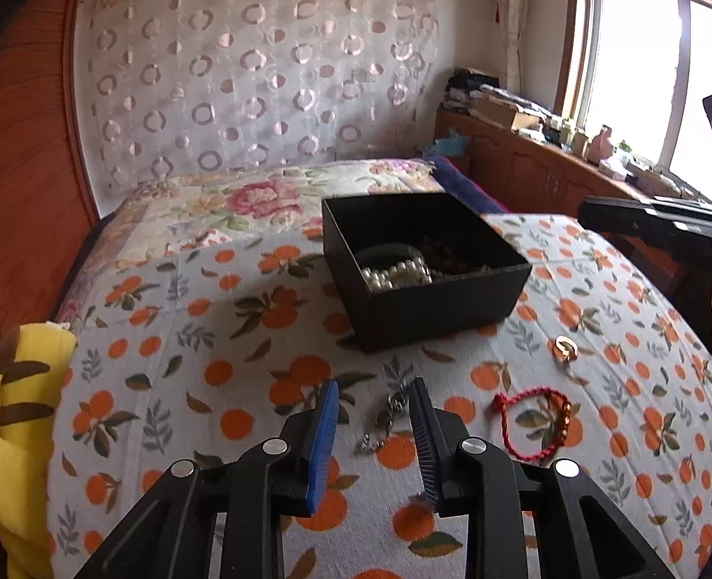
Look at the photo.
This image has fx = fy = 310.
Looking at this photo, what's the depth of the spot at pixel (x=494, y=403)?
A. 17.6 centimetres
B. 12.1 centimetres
A
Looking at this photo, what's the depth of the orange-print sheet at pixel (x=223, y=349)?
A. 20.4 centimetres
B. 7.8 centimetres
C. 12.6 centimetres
A
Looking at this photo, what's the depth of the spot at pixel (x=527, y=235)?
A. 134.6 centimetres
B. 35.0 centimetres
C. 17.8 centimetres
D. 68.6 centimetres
B
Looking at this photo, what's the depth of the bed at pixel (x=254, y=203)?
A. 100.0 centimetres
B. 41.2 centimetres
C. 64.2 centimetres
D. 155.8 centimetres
A
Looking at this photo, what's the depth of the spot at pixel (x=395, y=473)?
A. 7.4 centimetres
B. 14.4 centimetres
B
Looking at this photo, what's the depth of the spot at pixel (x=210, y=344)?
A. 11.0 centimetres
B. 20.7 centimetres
B
